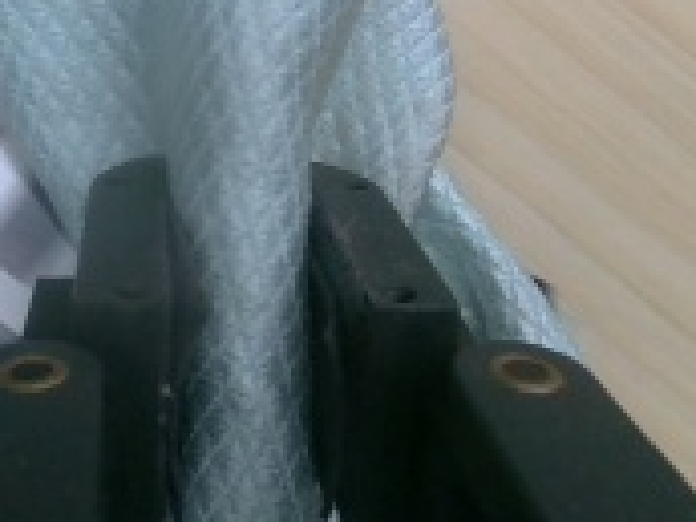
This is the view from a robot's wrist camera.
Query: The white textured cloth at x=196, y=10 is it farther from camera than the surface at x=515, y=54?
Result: no
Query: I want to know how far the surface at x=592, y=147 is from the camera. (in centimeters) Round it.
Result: 16 centimeters.
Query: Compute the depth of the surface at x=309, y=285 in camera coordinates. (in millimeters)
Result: Somewhere near 85 millimeters.
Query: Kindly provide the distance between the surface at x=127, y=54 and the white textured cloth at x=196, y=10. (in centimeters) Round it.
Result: roughly 1 centimeter
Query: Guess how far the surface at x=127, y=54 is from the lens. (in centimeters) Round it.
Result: 9 centimeters or so.
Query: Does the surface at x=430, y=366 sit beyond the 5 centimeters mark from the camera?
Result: yes
